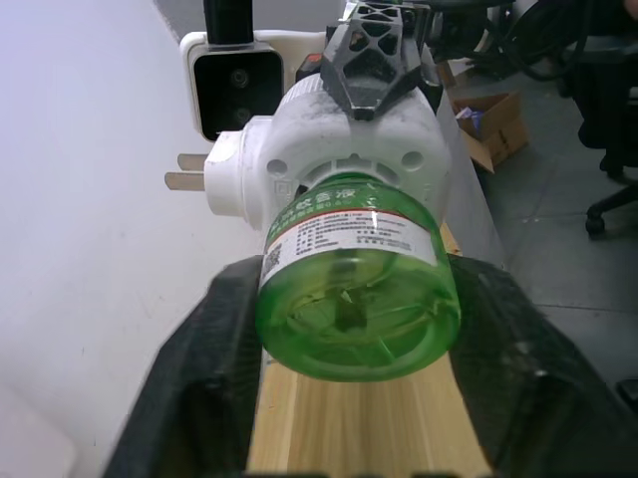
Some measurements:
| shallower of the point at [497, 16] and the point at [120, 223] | point at [497, 16] |
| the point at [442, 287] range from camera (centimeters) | 7.1 |
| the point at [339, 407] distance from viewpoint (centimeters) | 40.1 |
